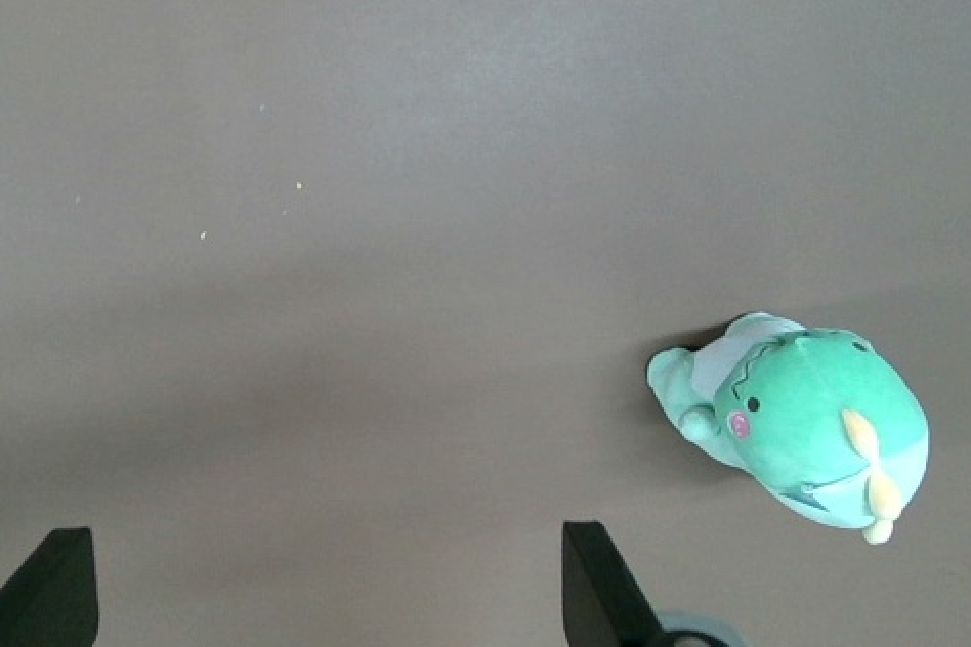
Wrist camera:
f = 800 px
- Check whether the width of the green plush toy is under 5.5 cm.
- no
- Can u tell how long the green plush toy is
Use cm. Answer in a sentence.
- It's 15.1 cm long.
- How much distance separates the camera from the green plush toy? Use cm. Tell me briefly.
- Estimated at 42.6 cm.
